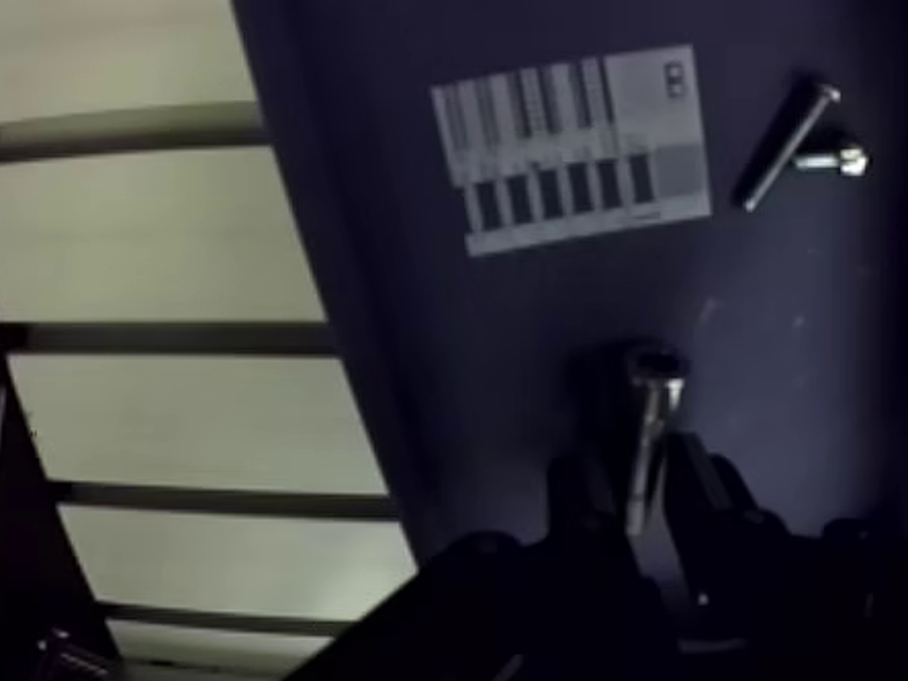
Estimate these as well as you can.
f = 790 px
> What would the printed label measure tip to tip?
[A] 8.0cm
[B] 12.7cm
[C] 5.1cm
[C]
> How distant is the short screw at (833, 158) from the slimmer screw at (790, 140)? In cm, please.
1.0cm
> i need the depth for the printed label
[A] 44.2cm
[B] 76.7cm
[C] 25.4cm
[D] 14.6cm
[D]
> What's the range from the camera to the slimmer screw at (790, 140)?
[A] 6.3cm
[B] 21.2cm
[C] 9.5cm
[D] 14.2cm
[D]
